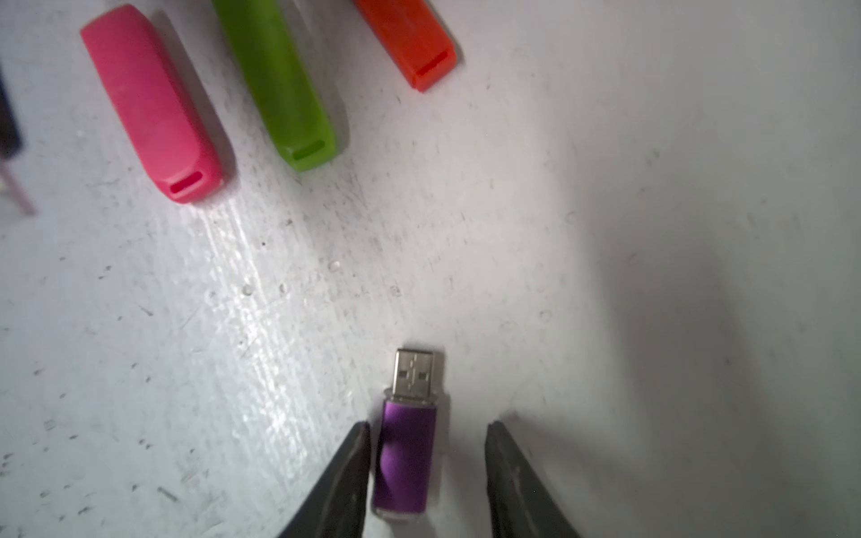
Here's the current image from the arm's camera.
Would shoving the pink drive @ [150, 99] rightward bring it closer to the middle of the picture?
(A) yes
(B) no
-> A
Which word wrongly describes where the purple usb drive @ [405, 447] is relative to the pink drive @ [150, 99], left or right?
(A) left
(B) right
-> A
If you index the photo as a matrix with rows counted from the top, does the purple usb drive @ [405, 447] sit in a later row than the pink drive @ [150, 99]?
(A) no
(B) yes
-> B
